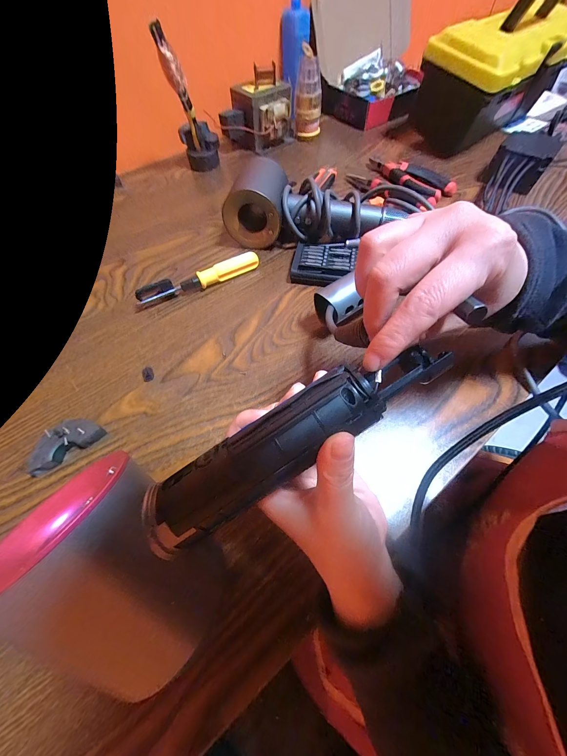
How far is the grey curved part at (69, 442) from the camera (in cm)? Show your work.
Opposite edges: (26, 471), (100, 425)
Physical size ~ 7.7 cm
Size in pixels = sqrt((100 - 26)**2 + (471 - 425)**2) = 87 px
Focal length ~ 270 px
Depth = focal length * physical size / size in pixels = 270 * 7.7 / 87 = 23.9 cm
